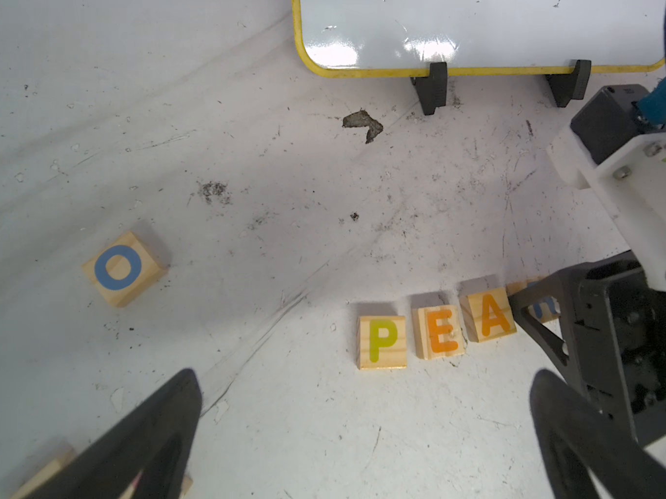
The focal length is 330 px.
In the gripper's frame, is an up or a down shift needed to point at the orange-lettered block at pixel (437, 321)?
It's down in the gripper's frame.
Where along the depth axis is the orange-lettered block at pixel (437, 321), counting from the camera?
About 21.8 centimetres from the camera.
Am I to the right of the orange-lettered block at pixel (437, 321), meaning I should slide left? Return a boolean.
False
